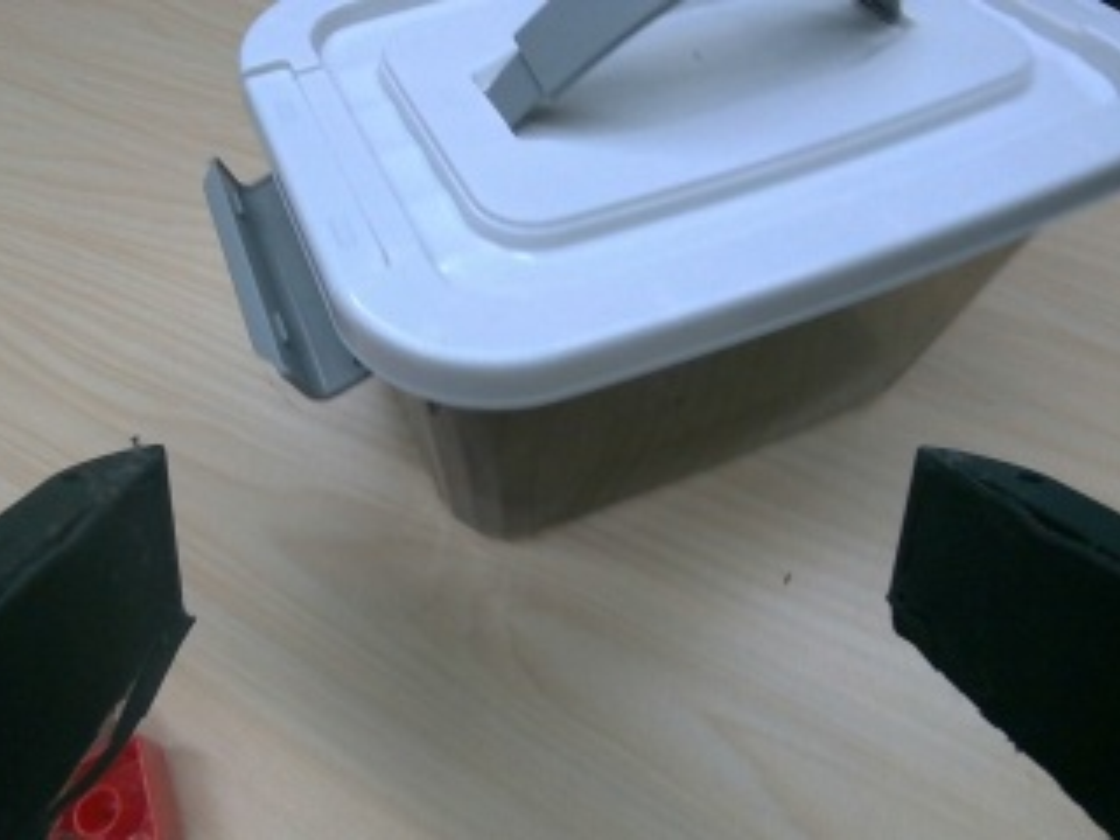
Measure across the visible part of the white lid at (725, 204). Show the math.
Physical span ≈ 18.5 cm
Edge pixels: (292, 204), (1079, 204)
Span in pixels = 1079 - 292 = 787 px
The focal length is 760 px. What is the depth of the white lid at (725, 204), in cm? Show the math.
Depth = focal length · physical span / span in pixels = 760 · 18.5 / 787 = 17.9 cm
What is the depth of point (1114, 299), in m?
0.327
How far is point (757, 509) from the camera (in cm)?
27.9
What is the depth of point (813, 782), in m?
0.228
